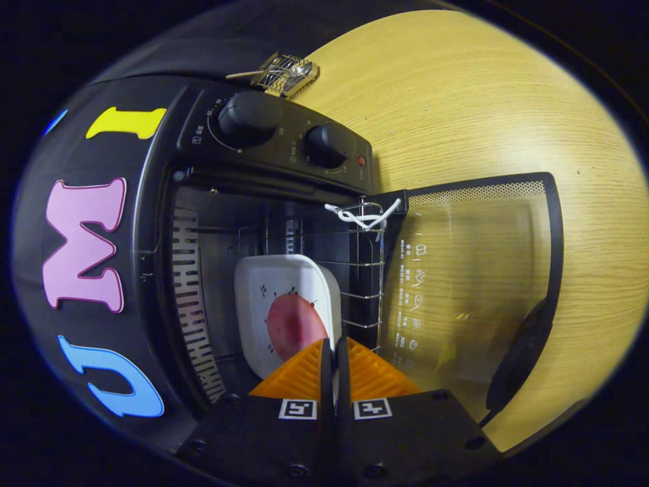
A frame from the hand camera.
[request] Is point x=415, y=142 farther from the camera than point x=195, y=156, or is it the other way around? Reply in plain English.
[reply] The farther one is point x=415, y=142.
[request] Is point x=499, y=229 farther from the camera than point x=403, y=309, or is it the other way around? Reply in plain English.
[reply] The farther one is point x=403, y=309.
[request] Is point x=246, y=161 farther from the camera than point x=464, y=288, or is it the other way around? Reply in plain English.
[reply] The farther one is point x=464, y=288.
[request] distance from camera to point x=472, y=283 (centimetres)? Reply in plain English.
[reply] That's 13.9 cm.
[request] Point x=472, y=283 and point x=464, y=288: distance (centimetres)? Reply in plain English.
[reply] approx 0.8 cm
